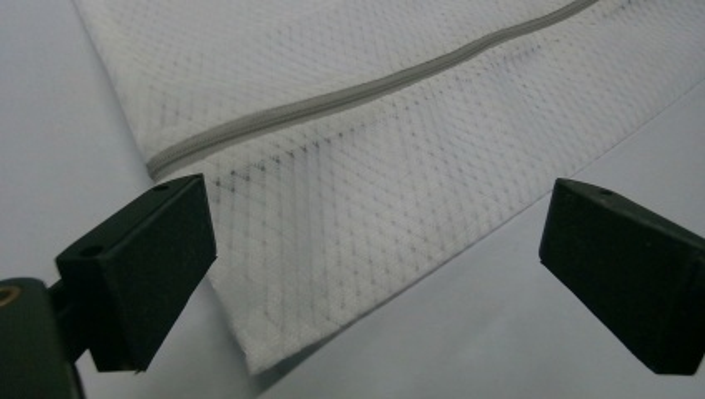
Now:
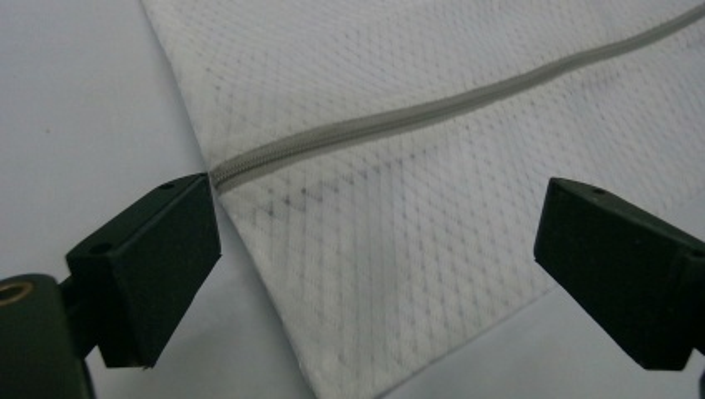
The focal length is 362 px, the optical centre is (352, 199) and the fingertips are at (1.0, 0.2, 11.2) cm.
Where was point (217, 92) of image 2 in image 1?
[151, 91]
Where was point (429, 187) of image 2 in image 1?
[357, 160]
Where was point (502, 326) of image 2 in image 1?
[426, 280]
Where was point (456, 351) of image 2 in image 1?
[384, 305]
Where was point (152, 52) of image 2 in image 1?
[90, 61]
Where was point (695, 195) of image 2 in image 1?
[610, 148]
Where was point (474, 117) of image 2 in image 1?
[401, 95]
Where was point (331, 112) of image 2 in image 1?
[261, 101]
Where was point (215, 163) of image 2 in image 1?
[150, 155]
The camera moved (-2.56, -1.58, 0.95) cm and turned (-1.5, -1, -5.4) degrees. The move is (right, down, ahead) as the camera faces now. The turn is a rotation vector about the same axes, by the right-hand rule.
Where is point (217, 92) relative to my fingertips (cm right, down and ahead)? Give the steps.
In image 1: (151, 91)
Lens distortion: small
With the camera's turn undone = (151, 91) rotated by (1.5, 1, 5.4) degrees = (169, 63)
Parallax in x = 169 - 217 = -48 px
Pixels from centre = 169 - 352 = -183 px
Depth = (focal length × move right - pixels from centre × move ahead) / parallax = (362 × (-2.56) - (-183) × 0.95) / (-48) = (-926.72 - (-173.85)) / (-48) = -752.87 / (-48) = 15.7 cm
Right of the camera = (x - centre x) × depth / focal length = (217 - 352) × 15.7 / 362 = -5.9 cm
Down from the camera = (y - centre y) × depth / focal length = (92 - 199) × 15.7 / 362 = -4.6 cm
From the fingertips = (right, down, depth) - fingertips = (-5.9, -4.6, 15.7) - (1.0, 0.2, 11.2) = (-6.9, -4.8, 4.5) cm
Would the fingertips close on that exact spot? no
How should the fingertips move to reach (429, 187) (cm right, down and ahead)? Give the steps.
In image 1: (357, 160)
Lens distortion: small
With the camera's turn undone = (357, 160) rotated by (1.5, 1, 5.4) degrees = (367, 151)
Parallax in x = 367 - 429 = -62 px
Pixels from centre = 367 - 352 = 15 px
Depth = (focal length × move right - pixels from centre × move ahead) / parallax = (362 × (-2.56) - 15 × 0.95) / (-62) = (-926.72 - 14.25) / (-62) = -940.97 / (-62) = 15.2 cm
Right of the camera = (x - centre x) × depth / focal length = (429 - 352) × 15.2 / 362 = 3.2 cm
Down from the camera = (y - centre y) × depth / focal length = (187 - 199) × 15.2 / 362 = -0.5 cm
From the fingertips = (right, down, depth) - fingertips = (3.2, -0.5, 15.2) - (1.0, 0.2, 11.2) = (2.2, -0.7, 4.0) cm
Would the fingertips close on that exact spot? no
